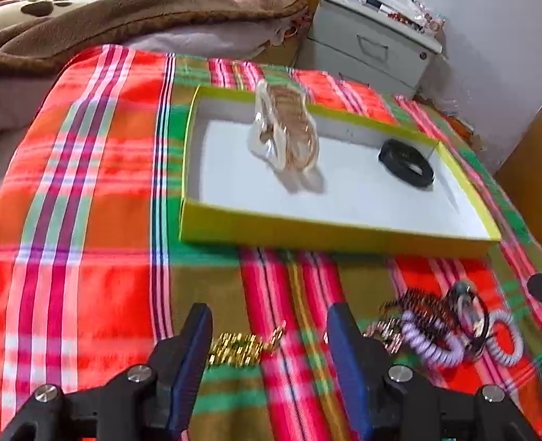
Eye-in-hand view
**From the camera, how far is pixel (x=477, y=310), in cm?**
About 22.9 cm.

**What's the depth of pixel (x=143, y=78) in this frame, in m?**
Depth: 0.294 m.

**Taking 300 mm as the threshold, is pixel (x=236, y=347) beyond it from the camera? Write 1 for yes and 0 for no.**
0

